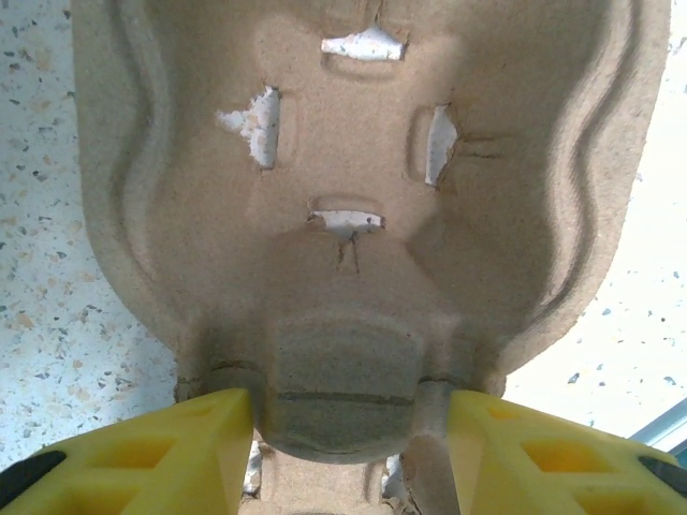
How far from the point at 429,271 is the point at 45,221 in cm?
10.9

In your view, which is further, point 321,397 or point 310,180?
point 310,180

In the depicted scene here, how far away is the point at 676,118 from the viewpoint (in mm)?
118

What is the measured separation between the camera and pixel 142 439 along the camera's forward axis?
0.070 m

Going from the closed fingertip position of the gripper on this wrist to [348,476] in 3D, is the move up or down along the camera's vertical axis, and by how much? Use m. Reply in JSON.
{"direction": "down", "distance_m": 0.041}

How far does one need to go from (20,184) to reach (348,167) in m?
0.092

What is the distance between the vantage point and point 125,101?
72 mm

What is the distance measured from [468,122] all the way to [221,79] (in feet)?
0.201

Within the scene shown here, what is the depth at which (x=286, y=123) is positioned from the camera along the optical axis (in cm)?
11.4

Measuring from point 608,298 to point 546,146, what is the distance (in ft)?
0.242

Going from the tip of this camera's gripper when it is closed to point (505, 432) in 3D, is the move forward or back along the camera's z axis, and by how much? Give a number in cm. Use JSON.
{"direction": "back", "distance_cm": 2.4}

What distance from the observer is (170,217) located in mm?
82

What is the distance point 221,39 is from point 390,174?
0.179 ft

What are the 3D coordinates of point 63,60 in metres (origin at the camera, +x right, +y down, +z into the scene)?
(-0.074, -0.052, 0.109)

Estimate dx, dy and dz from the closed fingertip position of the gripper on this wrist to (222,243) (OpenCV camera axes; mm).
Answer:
(-29, -37, 5)

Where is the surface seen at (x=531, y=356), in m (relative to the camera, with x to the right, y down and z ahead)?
(0.040, 0.021, 0.087)

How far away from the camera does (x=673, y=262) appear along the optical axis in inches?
5.05

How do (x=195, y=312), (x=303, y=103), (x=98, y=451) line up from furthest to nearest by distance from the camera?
(x=303, y=103), (x=195, y=312), (x=98, y=451)

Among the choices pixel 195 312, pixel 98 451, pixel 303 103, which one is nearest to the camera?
pixel 98 451

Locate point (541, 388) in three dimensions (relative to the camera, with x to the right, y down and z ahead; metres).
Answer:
(0.065, 0.044, 0.137)

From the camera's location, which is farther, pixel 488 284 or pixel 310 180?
pixel 310 180

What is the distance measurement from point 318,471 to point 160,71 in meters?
0.127

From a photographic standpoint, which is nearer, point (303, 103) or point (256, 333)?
point (256, 333)

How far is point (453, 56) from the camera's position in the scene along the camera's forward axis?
4.39 inches

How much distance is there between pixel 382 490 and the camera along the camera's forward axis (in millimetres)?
144

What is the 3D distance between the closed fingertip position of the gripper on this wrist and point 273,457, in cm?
6.1

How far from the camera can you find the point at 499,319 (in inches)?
3.57
